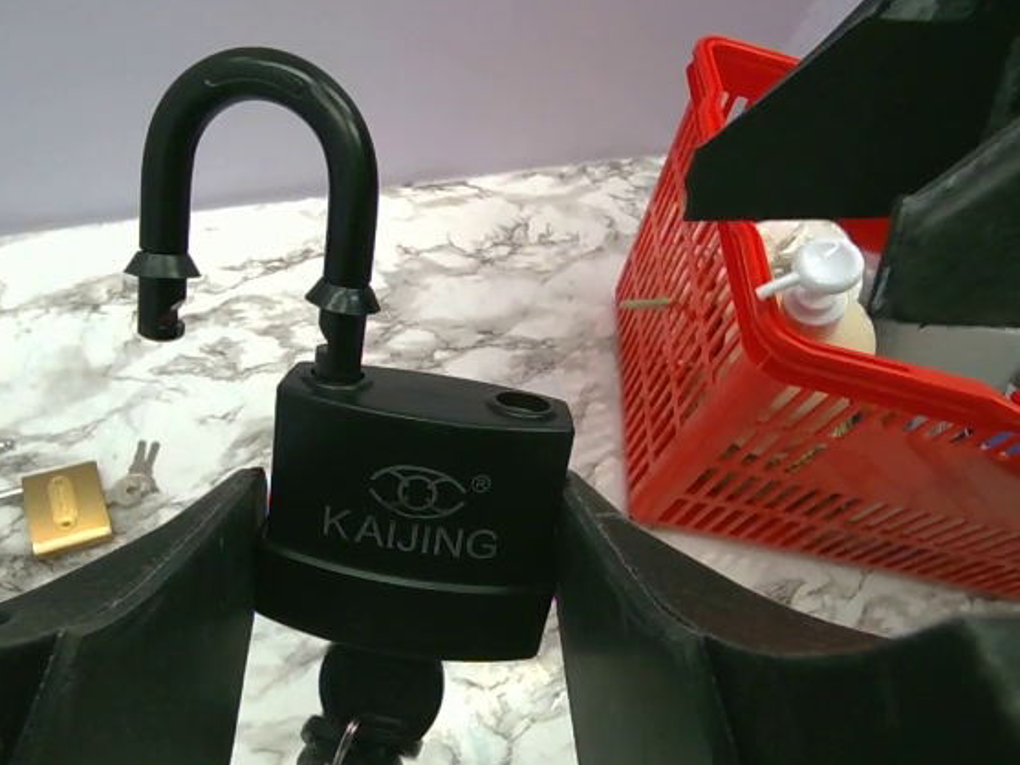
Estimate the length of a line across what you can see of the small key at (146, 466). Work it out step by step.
Real size ≈ 5.0 cm
Edges: (122, 506), (160, 445)
Size in the image = √((160 − 122)² + (506 − 445)²) = 72 px
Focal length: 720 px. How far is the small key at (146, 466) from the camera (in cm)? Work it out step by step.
Depth = focal length × real size ÷ size in the image = 720 × 5.0 ÷ 72 = 50.0 cm
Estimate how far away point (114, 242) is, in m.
0.60
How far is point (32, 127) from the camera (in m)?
0.53
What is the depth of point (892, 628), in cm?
54.6
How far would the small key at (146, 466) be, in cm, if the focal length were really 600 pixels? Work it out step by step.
Depth = focal length × real size ÷ size in the image = 600 × 5.0 ÷ 72 = 41.7 cm
